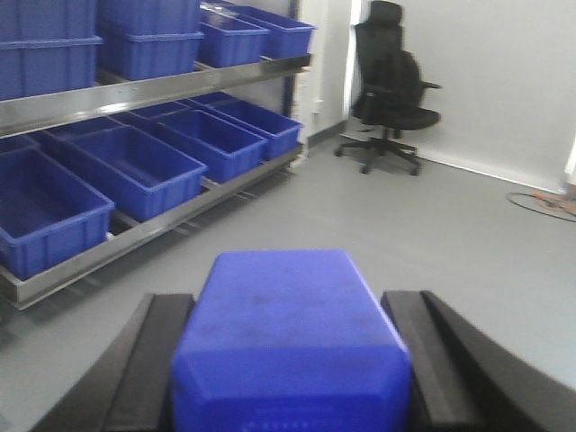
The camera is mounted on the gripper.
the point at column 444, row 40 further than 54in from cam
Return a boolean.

True

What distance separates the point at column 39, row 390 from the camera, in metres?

Roughly 1.275m

